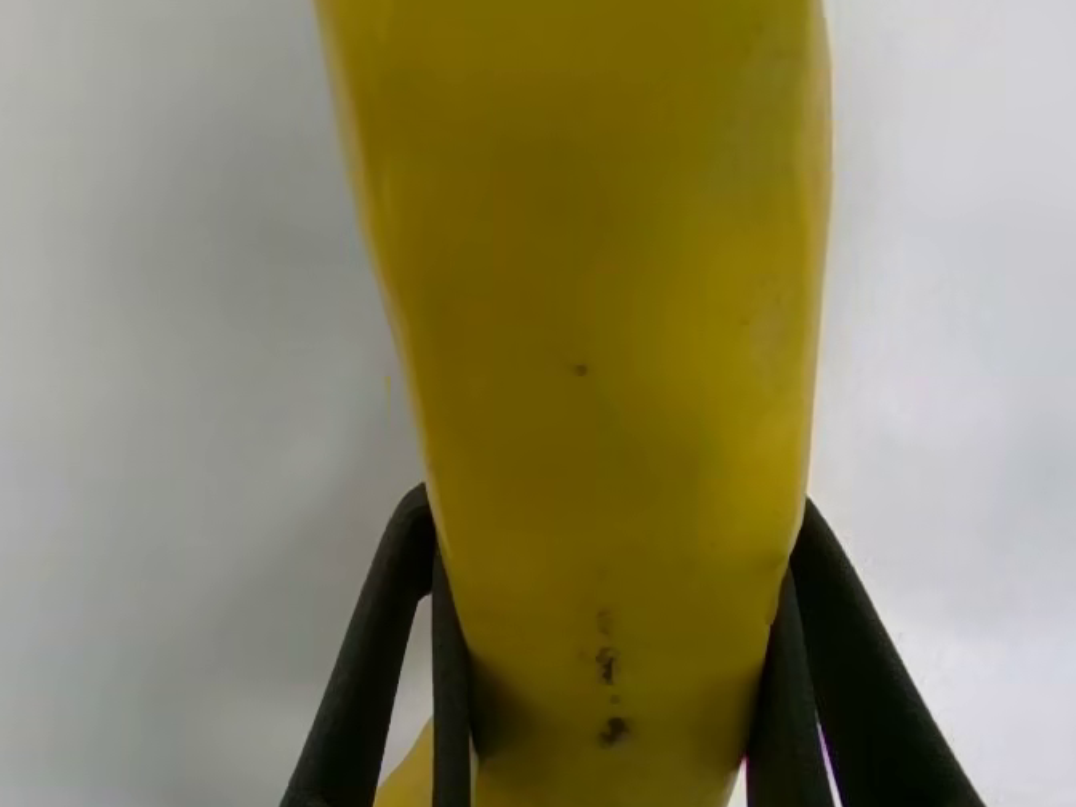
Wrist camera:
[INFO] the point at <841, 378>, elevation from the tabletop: 0.0 cm
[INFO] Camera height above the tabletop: 20.0 cm
